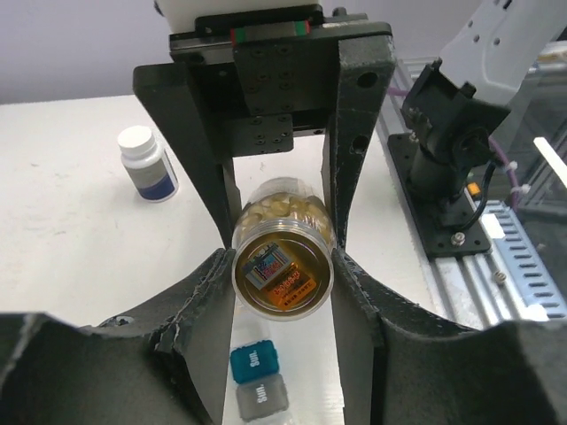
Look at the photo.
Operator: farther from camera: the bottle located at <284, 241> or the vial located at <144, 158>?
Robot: vial
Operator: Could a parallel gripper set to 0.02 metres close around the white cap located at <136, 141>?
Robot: no
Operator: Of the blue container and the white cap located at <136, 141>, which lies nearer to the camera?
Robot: blue container
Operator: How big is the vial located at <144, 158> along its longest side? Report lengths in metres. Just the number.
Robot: 0.094
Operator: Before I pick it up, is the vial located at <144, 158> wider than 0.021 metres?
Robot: yes
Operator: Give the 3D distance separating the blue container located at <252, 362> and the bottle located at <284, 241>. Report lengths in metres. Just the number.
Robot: 0.196
